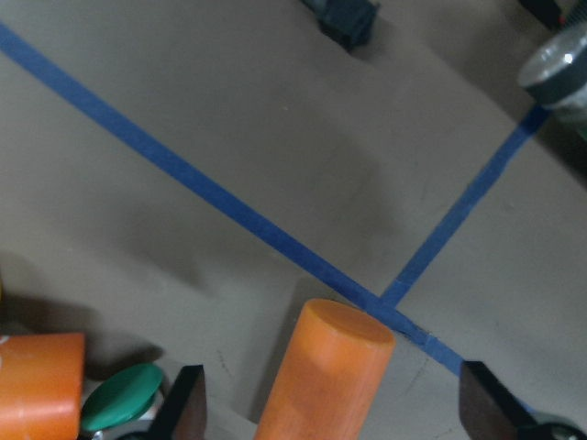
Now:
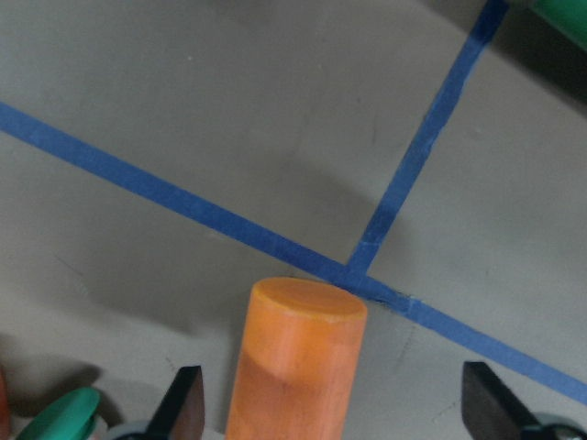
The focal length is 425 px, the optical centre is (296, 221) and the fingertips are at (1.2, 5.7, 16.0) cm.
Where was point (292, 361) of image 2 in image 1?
[330, 372]
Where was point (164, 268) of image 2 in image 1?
[231, 275]
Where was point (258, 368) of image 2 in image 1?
[300, 371]
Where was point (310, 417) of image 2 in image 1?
[338, 420]
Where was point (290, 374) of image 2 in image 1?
[326, 382]
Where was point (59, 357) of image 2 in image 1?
[131, 334]
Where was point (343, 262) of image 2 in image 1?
[378, 295]
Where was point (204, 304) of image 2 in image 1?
[259, 311]
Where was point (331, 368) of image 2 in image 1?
[361, 384]
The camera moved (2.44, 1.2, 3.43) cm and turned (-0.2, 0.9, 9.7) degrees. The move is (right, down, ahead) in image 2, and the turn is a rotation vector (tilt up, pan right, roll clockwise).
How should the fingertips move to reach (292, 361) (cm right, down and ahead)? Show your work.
Match in image 1: (330, 372)
Lens distortion: small
Corrected for the turn = (330, 372) rotated by (0.2, -0.9, -9.7) degrees = (348, 363)
Parallax in x = 348 − 292 = 56 px
Pixels from centre = 348 − 296 = 52 px
Depth = (focal length × move right − pixels from centre × move ahead) ÷ parallax = (425 × 2.44 − 52 × 3.43) ÷ 56 = (1037 − 178.36) ÷ 56 = 858.64 ÷ 56 = 15.3 cm
Right of the camera = (x − centre x) × depth ÷ focal length = (292 − 296) × 15.3 ÷ 425 = -0.1 cm
Down from the camera = (y − centre y) × depth ÷ focal length = (361 − 221) × 15.3 ÷ 425 = 5.0 cm
Offset = (right, down, depth) − fingertips = (-0.1, 5.0, 15.3) − (1.2, 5.7, 16.0) = (-1.3, -0.7, -0.7) cm
If I closed now, would that point be between the fingertips? yes
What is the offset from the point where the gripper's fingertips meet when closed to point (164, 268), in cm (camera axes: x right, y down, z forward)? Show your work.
Match in image 1: (231, 275)
Lens distortion: small
Corrected for the turn = (231, 275) rotated by (0.2, -0.9, -9.7) degrees = (234, 284)
Parallax in x = 234 − 164 = 70 px
Pixels from centre = 234 − 296 = -62 px
Depth = (focal length × move right − pixels from centre × move ahead) ÷ parallax = (425 × 2.44 − (-62) × 3.43) ÷ 70 = (1037 − (-212.66)) ÷ 70 = 1249.66 ÷ 70 = 17.9 cm
Right of the camera = (x − centre x) × depth ÷ focal length = (164 − 296) × 17.9 ÷ 425 = -5.6 cm
Down from the camera = (y − centre y) × depth ÷ focal length = (268 − 221) × 17.9 ÷ 425 = 2.0 cm
Offset = (right, down, depth) − fingertips = (-5.6, 2.0, 17.9) − (1.2, 5.7, 16.0) = (-6.8, -3.7, 1.9) cm
If I closed now, would that point be between the fingertips? no
